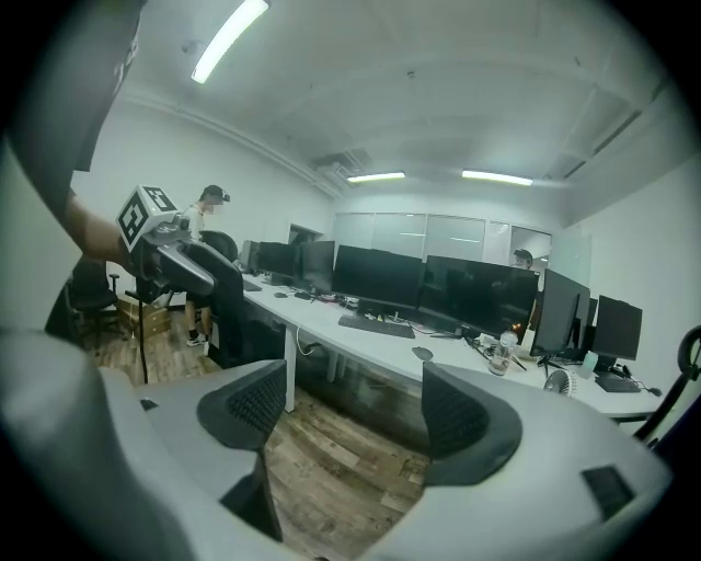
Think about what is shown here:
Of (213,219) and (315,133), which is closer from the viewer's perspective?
(213,219)

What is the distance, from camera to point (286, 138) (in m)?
2.579

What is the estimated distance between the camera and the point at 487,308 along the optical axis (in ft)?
2.322

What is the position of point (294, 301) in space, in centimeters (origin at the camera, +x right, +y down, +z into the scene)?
(-41.7, 15.0, 115.4)

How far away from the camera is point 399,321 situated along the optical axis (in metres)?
1.075

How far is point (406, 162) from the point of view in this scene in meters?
3.130

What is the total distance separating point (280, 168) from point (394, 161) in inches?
98.34

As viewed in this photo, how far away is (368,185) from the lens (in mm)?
3885

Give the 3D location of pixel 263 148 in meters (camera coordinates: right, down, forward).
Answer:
(-1.569, -2.365, 2.260)

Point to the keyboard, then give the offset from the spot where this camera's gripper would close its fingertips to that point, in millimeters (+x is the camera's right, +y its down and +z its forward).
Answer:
[377,323], offset (154, 192, 820)

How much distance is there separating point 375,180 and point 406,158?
0.997m

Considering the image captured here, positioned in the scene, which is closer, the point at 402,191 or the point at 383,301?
the point at 383,301

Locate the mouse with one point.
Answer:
(424,354)

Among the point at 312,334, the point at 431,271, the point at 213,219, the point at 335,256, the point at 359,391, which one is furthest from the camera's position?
the point at 213,219

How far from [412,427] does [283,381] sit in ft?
4.717

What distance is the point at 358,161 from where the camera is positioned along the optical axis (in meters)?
3.184

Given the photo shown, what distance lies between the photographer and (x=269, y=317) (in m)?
0.971

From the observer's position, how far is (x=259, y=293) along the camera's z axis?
3.933 feet

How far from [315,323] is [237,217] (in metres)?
2.803
